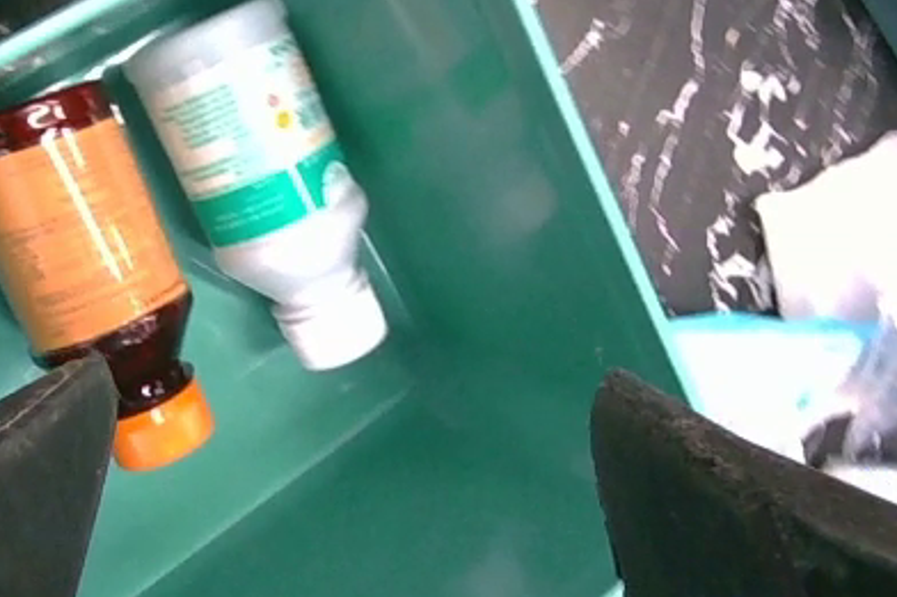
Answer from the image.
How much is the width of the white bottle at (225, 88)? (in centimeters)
4.1 cm
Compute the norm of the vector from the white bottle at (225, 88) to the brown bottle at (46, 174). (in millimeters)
48 mm
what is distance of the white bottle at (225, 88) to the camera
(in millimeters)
222 mm
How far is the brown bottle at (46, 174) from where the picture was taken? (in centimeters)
20.7 cm
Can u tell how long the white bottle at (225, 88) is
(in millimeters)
99 mm
